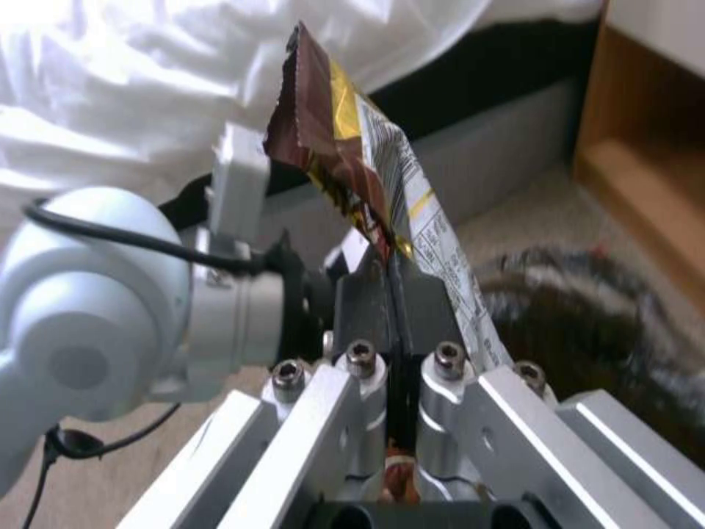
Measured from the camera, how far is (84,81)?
0.516 metres

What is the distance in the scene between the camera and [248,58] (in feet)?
1.684

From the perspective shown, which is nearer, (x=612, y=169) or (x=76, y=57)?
(x=76, y=57)

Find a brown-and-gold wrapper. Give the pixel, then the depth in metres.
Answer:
(353, 169), 0.144 metres

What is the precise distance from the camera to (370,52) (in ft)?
1.743

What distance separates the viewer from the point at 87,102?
0.527 meters

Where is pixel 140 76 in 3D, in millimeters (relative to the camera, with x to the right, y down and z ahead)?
(-309, -204, 517)

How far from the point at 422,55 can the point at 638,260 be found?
526 mm

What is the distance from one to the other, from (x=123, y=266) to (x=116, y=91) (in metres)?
0.416

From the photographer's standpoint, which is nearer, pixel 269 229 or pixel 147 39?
pixel 147 39

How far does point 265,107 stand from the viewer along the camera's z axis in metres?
0.554

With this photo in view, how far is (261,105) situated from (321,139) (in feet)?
1.497

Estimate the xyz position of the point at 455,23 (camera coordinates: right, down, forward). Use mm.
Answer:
(151, -261, 513)

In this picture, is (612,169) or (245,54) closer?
(245,54)

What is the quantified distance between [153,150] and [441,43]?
466mm

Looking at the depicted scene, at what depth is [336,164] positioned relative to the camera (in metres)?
0.141

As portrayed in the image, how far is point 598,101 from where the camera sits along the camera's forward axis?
0.700 m

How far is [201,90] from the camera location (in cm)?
52.9
